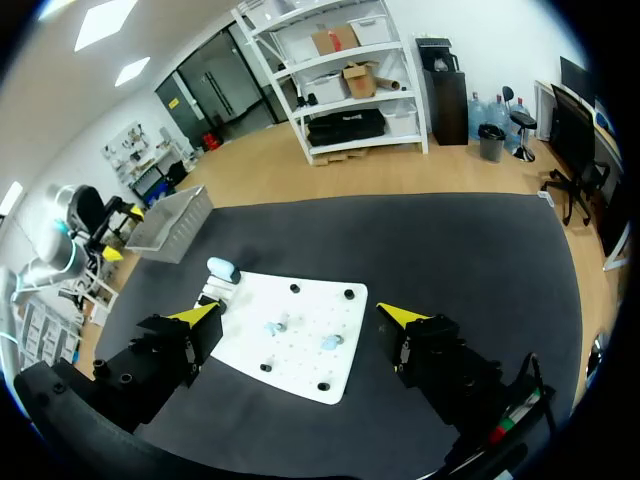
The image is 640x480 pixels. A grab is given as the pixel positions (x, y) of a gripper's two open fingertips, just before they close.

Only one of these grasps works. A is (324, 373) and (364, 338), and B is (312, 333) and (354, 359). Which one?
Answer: B

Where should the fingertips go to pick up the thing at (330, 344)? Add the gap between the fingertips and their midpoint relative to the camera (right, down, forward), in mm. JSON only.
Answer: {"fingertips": [[323, 335], [345, 352]], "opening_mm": 37, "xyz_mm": [33, 131, 226]}

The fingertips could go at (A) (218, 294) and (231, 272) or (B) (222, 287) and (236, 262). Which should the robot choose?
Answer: B

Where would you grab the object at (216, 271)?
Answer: [[213, 283], [240, 262]]

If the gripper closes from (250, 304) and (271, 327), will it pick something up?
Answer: No

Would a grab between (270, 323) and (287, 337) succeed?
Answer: Yes

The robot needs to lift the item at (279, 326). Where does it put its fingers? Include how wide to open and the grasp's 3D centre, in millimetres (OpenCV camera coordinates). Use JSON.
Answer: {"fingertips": [[262, 330], [295, 331]], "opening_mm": 50, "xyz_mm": [-37, 130, 259]}

